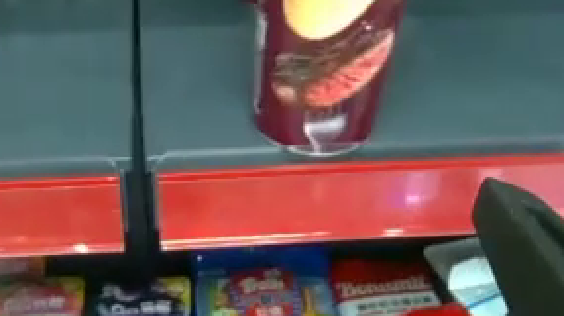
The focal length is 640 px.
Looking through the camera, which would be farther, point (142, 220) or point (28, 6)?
point (28, 6)

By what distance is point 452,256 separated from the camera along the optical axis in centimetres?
79.1

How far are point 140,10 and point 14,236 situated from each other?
0.647ft

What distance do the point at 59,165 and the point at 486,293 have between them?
557mm

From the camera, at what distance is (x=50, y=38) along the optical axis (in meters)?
0.41

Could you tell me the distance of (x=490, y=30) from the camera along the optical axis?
435mm

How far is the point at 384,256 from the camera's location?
80.9 cm

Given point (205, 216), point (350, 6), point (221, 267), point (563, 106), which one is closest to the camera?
point (350, 6)

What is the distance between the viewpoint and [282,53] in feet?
1.00

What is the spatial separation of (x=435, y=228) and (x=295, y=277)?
41.9 centimetres

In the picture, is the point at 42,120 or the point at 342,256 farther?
the point at 342,256

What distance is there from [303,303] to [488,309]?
0.20m

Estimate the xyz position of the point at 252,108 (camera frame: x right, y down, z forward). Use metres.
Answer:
(-0.016, -0.026, 0.354)

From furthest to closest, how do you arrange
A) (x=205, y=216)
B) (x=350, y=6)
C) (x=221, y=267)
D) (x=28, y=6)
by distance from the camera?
(x=221, y=267) > (x=28, y=6) > (x=205, y=216) > (x=350, y=6)

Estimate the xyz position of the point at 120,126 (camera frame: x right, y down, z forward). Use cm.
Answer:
(-8.5, -1.7, 33.7)

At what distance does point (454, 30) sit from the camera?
0.43m

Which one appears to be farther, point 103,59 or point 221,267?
point 221,267

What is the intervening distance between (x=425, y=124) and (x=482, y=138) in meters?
0.03

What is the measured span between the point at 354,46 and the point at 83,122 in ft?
0.48

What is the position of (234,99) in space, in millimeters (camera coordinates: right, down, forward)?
(-26, -32, 362)

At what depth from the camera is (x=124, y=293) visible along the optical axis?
28.19 inches

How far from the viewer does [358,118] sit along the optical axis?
0.32 m

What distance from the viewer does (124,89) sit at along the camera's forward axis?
36.7 cm
